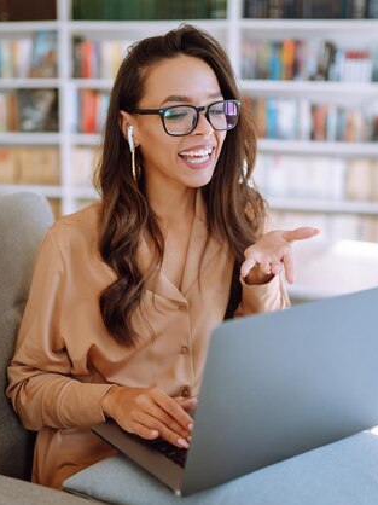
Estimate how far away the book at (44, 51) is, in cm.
427.0
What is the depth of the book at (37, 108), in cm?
436.3
